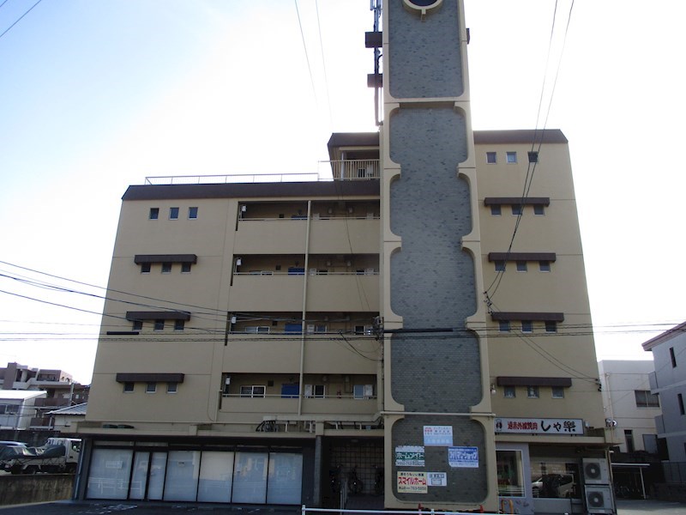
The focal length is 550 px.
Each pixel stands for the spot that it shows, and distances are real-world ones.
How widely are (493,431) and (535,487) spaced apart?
6.93 m

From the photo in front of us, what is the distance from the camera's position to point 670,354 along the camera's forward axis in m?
39.5

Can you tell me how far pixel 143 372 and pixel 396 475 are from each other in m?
14.8

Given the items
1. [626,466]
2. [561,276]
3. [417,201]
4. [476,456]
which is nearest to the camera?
[476,456]

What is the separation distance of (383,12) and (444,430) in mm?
19858

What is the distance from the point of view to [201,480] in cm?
2688

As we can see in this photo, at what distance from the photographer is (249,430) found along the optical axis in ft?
89.1

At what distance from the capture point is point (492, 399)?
86.0ft

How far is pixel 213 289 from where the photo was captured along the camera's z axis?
29.5 m

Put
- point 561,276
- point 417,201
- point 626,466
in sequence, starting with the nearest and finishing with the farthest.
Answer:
point 417,201, point 561,276, point 626,466

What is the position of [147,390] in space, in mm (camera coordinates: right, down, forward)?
(-9906, 6727, 28141)

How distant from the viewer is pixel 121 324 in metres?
29.4

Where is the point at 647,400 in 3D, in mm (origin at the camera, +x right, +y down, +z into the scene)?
(27177, 12728, 49406)

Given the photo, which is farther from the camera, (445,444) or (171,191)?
(171,191)

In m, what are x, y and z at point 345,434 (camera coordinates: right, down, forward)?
(0.10, 7.85, 24.58)

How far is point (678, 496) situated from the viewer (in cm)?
3438

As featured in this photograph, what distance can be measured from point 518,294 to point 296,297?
11.4 meters

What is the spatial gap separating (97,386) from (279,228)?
489 inches

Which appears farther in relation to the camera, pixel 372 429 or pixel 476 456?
pixel 372 429

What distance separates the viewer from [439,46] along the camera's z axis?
2650cm

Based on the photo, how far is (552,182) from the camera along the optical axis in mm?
29891

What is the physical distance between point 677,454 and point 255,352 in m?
29.9

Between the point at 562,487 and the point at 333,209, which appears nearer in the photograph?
the point at 562,487
